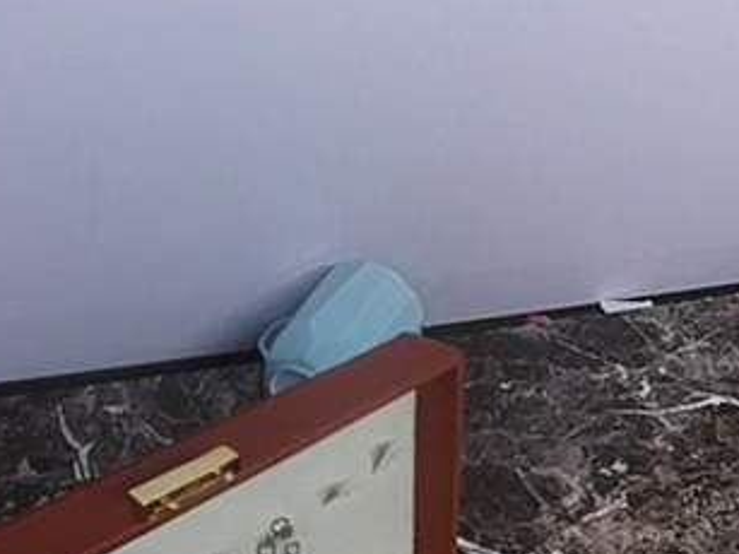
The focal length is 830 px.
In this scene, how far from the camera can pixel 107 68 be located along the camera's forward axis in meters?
0.470

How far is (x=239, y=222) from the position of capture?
571 mm

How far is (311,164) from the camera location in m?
0.570

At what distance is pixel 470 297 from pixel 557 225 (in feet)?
0.324

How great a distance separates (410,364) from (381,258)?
36.3cm

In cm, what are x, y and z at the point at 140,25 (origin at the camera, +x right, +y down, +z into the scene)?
(-13.4, -15.1, 46.4)

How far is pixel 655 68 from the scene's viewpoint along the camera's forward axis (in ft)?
2.144

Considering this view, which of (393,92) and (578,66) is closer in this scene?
(393,92)

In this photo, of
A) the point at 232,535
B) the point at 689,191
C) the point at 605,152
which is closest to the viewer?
the point at 232,535

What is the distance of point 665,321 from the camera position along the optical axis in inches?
29.81

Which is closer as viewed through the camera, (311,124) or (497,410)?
(311,124)

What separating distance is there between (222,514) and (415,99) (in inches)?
15.44

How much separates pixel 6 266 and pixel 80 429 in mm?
120

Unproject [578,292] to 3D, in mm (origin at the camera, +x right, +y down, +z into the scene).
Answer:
(199, 14, 770)

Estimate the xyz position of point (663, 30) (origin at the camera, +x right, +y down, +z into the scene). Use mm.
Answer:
(242, -204, 633)

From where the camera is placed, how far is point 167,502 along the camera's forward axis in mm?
206

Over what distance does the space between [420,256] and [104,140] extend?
0.893 ft

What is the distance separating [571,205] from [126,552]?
558 millimetres

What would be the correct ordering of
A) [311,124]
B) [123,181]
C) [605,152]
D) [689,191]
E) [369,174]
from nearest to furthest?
[123,181]
[311,124]
[369,174]
[605,152]
[689,191]

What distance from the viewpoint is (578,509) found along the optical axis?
1.757 ft

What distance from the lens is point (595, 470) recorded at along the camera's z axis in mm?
571

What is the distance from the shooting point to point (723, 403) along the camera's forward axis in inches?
26.18

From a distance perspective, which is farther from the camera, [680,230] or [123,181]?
[680,230]
